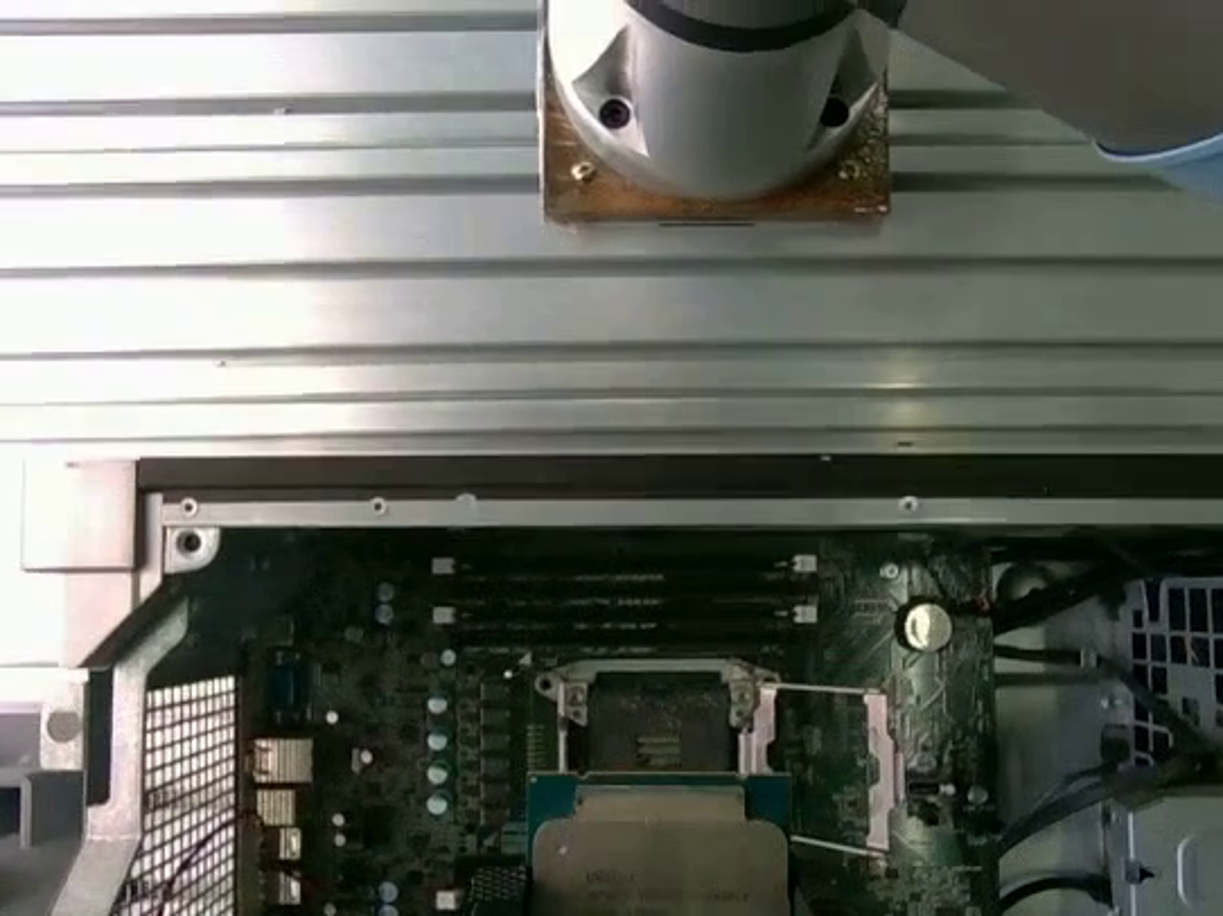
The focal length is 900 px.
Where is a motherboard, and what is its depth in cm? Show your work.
Location: (441, 671)
Opposite edges: (253, 765), (993, 751)
Size in pixels = √((993 - 253)² + (765 - 751)²) = 740 px
Physical size ≈ 30.2 cm
Depth = focal length · physical size / size in pixels = 900 · 30.2 / 740 = 36.7 cm
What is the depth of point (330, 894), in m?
0.368
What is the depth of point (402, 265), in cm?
41.3
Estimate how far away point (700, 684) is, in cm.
37.5
